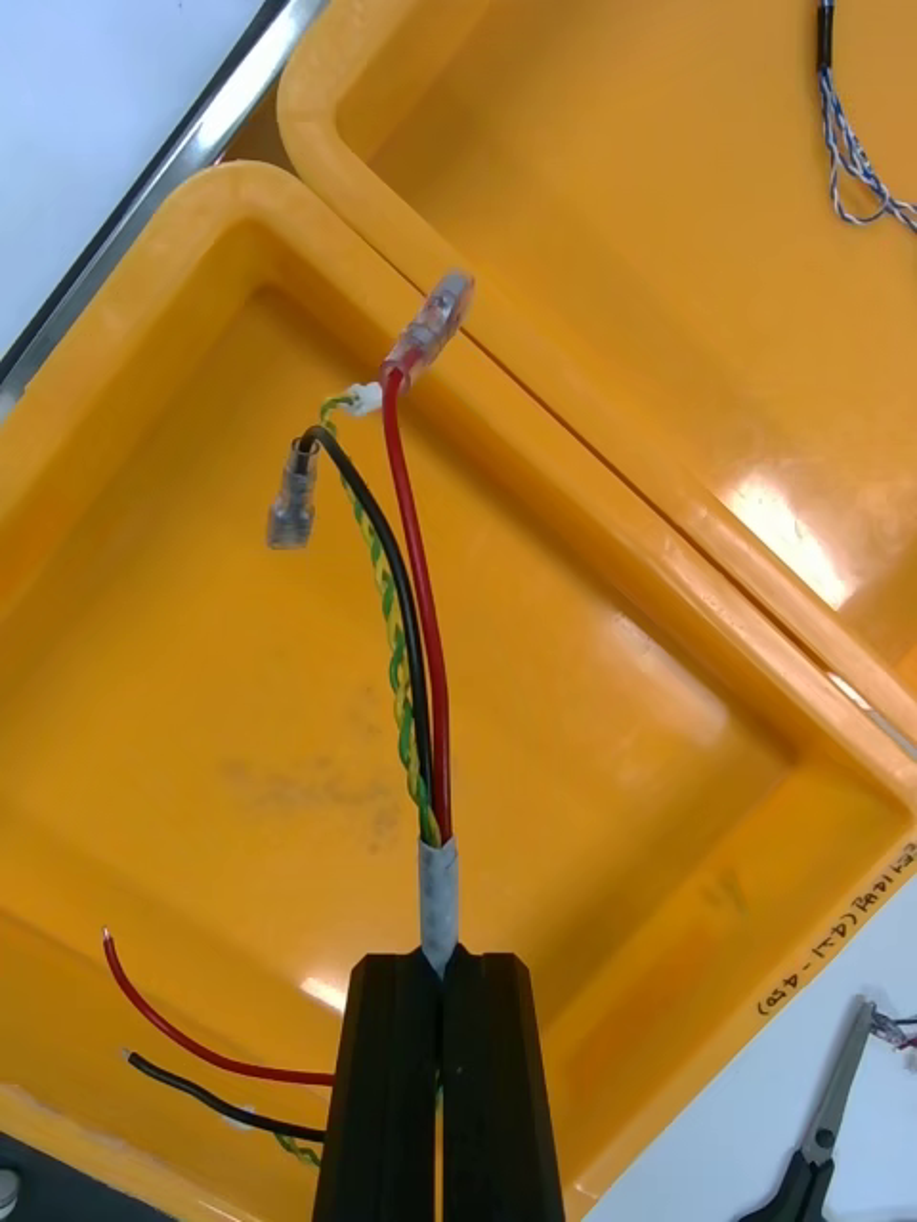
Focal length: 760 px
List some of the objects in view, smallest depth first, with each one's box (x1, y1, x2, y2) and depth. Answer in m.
yellow plastic tray: [279, 0, 917, 741]; 0.277 m
yellow plastic tray: [0, 164, 917, 1222]; 0.338 m
scissors: [739, 1001, 875, 1222]; 0.395 m

